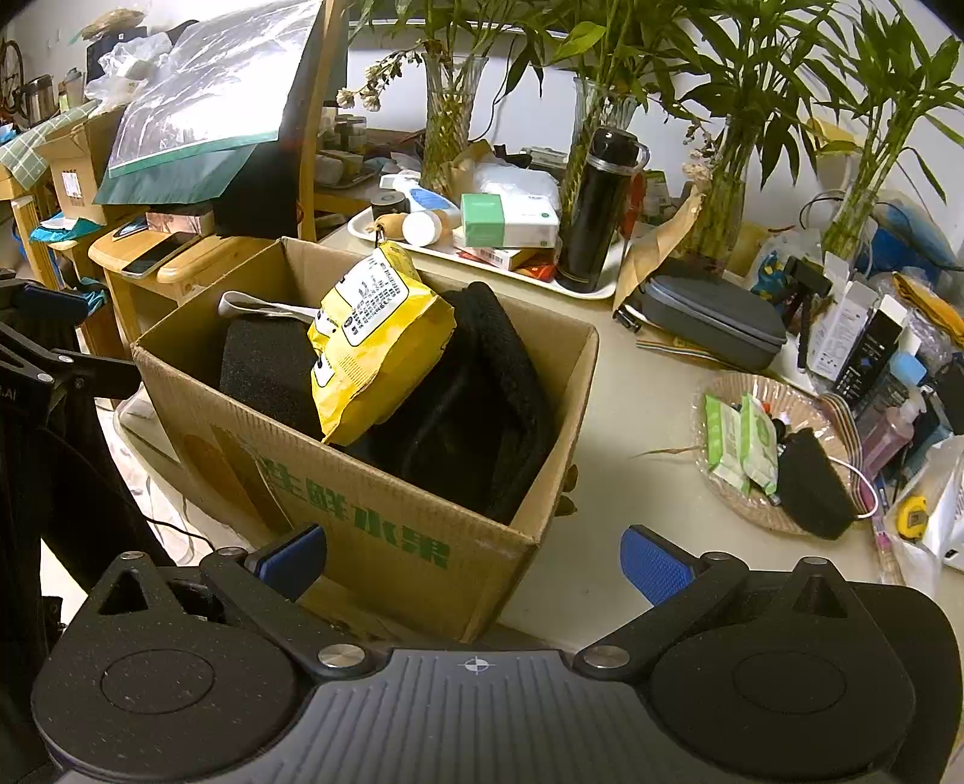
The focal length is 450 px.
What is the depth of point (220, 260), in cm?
69.0
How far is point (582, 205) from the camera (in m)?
0.544
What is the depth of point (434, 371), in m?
0.224
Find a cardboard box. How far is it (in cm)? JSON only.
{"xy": [426, 562], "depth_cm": 21.7}
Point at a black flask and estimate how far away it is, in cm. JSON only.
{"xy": [617, 154], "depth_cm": 46.9}
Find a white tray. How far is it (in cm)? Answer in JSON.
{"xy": [443, 249], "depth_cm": 64.8}
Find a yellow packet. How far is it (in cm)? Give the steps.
Pixel: (393, 325)
Edges: (315, 403), (422, 282)
Apparent span = sqrt((422 - 315)^2 + (403 - 282)^2) = 162 px
Real span ≈ 7.7 cm
Distance = focal length * real span / apparent span = 450 * 7.7 / 162 = 21.4 cm
